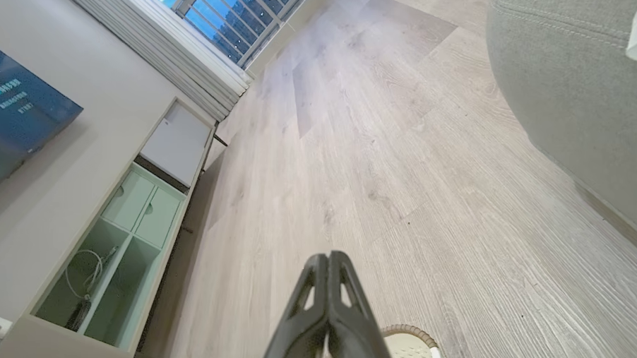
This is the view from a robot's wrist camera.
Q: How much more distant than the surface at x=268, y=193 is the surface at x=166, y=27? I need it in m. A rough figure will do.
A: 1.9 m
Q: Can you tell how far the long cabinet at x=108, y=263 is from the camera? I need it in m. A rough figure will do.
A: 1.5 m
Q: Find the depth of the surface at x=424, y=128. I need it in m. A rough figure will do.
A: 1.0 m
